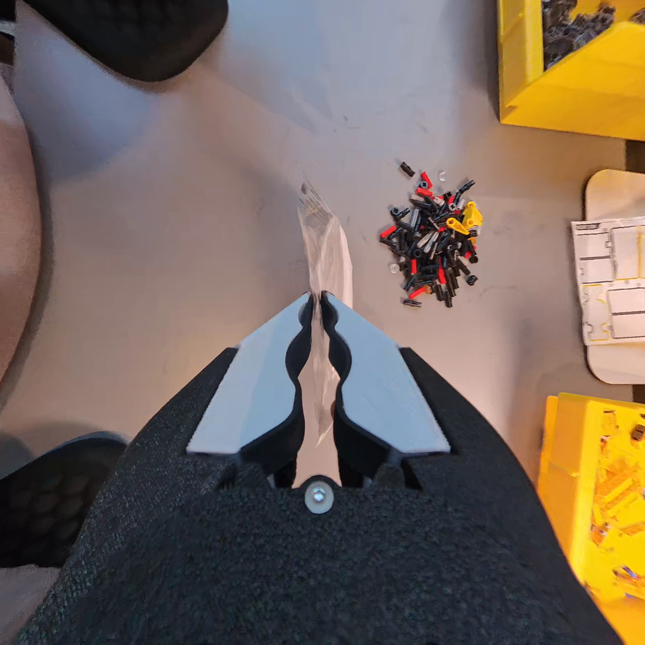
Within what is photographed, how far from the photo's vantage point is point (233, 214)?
0.232m

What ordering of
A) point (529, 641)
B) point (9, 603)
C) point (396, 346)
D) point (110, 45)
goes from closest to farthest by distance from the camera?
point (529, 641) < point (396, 346) < point (9, 603) < point (110, 45)

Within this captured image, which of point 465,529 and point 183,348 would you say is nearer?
point 465,529

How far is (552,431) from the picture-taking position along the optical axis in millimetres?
259

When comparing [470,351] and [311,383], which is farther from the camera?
[470,351]

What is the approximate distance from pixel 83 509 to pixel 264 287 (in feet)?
0.675

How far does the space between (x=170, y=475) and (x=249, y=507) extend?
2.1 centimetres

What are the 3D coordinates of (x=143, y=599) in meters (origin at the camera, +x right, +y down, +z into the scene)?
(-0.026, 0.041, 0.040)

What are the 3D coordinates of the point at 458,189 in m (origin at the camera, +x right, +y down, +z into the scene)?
(0.134, -0.130, 0.266)

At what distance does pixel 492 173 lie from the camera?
0.892 ft

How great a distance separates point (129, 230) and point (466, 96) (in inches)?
13.36

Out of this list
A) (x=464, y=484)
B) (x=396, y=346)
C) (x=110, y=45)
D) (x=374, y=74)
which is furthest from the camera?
(x=374, y=74)

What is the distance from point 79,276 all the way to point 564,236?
0.452 metres

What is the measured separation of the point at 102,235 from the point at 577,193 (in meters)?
0.456

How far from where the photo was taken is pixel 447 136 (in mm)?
266

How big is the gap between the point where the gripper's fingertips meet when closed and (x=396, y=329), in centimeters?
12.3

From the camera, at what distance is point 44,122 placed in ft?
0.691

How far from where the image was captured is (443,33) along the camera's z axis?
26.8cm

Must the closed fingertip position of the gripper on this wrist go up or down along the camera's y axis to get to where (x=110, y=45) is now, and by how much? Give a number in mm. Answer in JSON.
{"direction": "up", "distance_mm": 195}

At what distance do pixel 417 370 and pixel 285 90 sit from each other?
0.278 metres

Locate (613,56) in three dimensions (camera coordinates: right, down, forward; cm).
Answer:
(21.0, -19.2, 19.5)

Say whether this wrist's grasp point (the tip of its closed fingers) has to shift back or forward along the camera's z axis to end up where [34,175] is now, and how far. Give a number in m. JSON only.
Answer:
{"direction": "forward", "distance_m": 0.048}

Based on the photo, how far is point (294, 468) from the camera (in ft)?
0.762

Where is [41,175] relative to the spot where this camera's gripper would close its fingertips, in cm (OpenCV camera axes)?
(-21.8, -10.0, 5.7)

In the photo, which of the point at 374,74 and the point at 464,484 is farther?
the point at 374,74

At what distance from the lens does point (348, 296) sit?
0.569ft

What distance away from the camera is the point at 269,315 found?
0.770 feet
